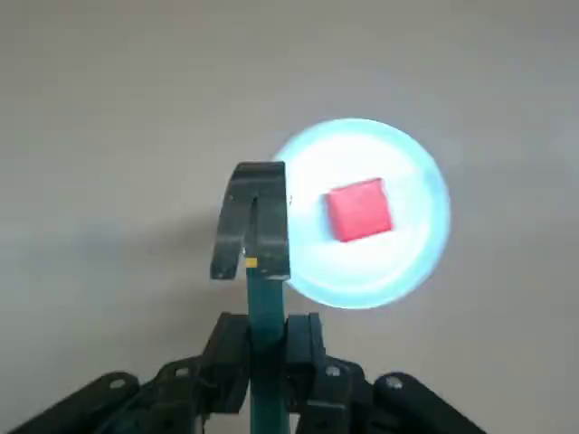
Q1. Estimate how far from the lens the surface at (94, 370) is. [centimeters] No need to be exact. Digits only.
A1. 34

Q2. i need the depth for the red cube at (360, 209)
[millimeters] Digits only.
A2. 309

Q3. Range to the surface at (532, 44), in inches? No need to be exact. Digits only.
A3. 15

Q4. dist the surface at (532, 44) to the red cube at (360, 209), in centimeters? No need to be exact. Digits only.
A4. 27

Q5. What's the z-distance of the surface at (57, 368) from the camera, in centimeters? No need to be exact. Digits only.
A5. 34

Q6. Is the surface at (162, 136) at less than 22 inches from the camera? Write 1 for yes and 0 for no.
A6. 1

